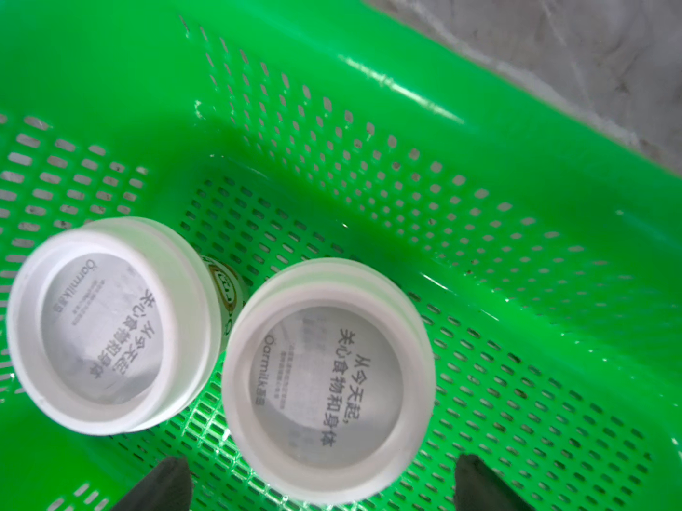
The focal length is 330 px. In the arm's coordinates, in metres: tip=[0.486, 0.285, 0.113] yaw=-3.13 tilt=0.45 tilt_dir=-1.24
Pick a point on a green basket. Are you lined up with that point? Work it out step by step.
Green basket: pixel (285, 127)
Where the gripper would land: (327, 460)
Gap right in the picture ~ -0.020 m
Gap up in the picture ~ 0.105 m
Picture right, in the arm's axes = (cos(yaw), sin(yaw)) = (cos(-3.13), sin(-3.13)) = (-1.000, -0.012)
Picture up, in the arm's axes = (-sin(yaw), cos(yaw)) = (0.012, -1.000)
Move = gap right * picture right + gap up * picture up = -0.020 * (-1.000, -0.012) + 0.105 * (0.012, -1.000) = (0.021, -0.105) m
Target = tip + move = (0.486, 0.285) + (0.021, -0.105) = (0.507, 0.180) m
Distance to move = sqrt(0.021**2 + (-0.105)**2) = 0.107 m
Lined up (within 0.02 m)? 0.107 >= 0.02, so no
